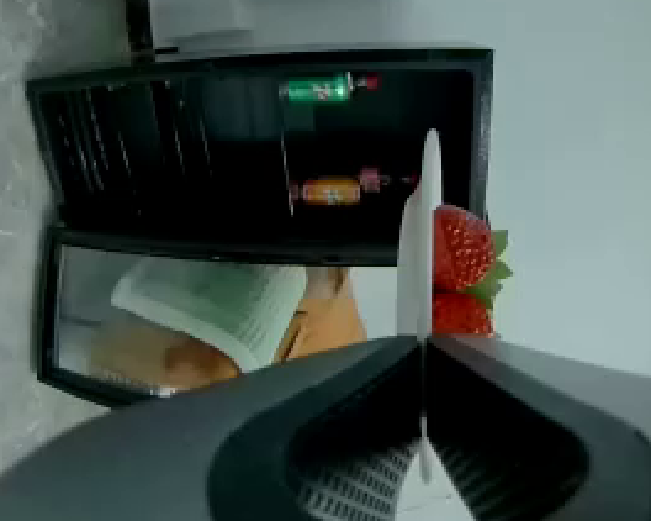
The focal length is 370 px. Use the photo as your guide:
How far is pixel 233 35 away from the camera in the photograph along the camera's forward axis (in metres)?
0.95

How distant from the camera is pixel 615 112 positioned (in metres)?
0.78

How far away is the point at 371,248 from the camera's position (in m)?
0.69

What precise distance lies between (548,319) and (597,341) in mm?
277

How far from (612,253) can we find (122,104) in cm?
152.9

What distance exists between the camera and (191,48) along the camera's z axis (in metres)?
1.00

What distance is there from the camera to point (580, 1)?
640mm

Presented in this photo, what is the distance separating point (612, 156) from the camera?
858 millimetres

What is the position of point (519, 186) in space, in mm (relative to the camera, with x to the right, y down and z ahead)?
(571, -199, 995)

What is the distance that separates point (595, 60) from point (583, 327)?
99.4 centimetres

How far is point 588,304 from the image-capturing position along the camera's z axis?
1179 mm

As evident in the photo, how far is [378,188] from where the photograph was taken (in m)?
0.80

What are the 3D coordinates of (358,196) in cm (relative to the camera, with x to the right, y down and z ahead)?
(6.8, -13.3, 78.5)

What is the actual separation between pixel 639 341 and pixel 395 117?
1.40m

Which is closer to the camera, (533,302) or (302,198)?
(302,198)
